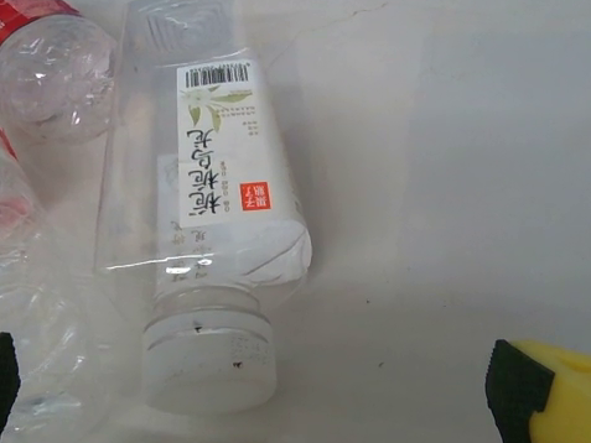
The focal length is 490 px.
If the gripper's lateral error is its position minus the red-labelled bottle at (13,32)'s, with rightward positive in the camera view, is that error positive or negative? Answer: Positive
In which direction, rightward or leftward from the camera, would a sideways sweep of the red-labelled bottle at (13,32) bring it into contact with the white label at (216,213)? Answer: Rightward
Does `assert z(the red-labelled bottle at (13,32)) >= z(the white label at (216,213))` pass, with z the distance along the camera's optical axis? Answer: Yes
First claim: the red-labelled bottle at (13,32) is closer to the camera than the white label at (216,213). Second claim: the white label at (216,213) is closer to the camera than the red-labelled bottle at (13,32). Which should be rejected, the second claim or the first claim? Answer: The first claim
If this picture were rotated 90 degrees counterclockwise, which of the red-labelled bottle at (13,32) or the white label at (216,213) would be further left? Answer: The red-labelled bottle
